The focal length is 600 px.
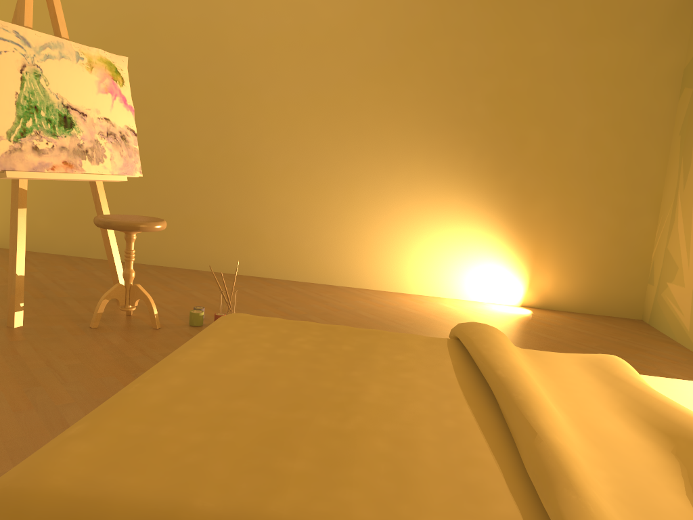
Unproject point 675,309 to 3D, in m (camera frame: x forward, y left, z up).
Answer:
(3.92, -2.15, -0.33)

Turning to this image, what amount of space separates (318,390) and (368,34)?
12.1 ft

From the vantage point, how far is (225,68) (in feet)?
14.9

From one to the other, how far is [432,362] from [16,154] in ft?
7.74

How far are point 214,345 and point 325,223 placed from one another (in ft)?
10.4

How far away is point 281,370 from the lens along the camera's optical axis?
1.36 meters

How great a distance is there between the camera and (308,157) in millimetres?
4566

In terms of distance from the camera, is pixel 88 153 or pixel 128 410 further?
pixel 88 153

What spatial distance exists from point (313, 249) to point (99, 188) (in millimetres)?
1720

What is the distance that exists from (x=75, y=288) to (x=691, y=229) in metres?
3.93

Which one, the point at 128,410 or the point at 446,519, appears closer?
the point at 446,519

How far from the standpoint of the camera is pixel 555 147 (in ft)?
14.3

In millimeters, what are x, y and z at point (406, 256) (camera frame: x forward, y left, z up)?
(4586, -458, 23)

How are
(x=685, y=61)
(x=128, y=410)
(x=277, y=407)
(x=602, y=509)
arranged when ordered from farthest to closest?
(x=685, y=61) → (x=277, y=407) → (x=128, y=410) → (x=602, y=509)

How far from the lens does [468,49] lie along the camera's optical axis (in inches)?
171

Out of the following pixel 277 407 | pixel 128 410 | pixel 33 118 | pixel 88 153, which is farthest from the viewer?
pixel 88 153

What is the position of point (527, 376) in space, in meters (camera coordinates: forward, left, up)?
(1.29, -0.39, -0.25)

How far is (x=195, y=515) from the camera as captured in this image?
0.79 metres

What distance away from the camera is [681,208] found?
400 cm

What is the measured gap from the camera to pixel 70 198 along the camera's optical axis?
15.8 ft

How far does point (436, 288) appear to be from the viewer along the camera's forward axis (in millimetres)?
4595

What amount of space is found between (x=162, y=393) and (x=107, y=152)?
2608 millimetres

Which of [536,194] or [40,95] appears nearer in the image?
[40,95]
